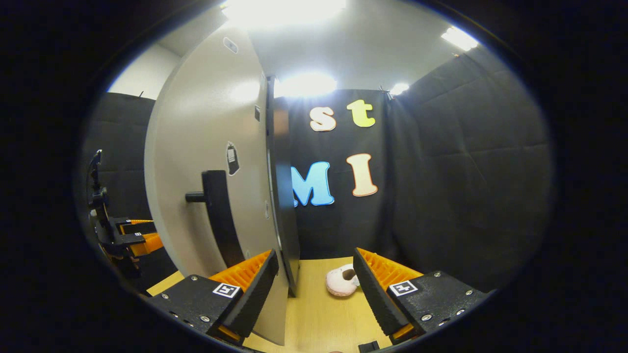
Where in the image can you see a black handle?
[218,215]

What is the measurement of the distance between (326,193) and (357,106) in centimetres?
87.9

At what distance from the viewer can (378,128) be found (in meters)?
1.113

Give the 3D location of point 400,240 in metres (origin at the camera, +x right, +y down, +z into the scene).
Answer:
(0.569, 0.454, 0.865)

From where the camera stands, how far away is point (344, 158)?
3.542ft

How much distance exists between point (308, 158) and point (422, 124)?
2.703 feet

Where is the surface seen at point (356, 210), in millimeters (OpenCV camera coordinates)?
(278, 230, 1010)

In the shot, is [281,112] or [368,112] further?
[368,112]

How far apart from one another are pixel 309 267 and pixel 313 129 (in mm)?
1045

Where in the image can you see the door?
(206, 137)

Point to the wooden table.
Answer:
(319, 313)

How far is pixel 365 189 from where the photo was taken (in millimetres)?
1028

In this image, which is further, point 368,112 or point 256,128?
point 368,112

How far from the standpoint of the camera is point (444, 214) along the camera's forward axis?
0.593 meters

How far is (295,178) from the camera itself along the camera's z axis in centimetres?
105.0

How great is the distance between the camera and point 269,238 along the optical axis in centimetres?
34.9

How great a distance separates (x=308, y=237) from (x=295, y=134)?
2.749 feet

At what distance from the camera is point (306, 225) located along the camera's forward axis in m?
1.000

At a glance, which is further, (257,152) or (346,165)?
(346,165)

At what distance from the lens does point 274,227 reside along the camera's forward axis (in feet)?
1.324
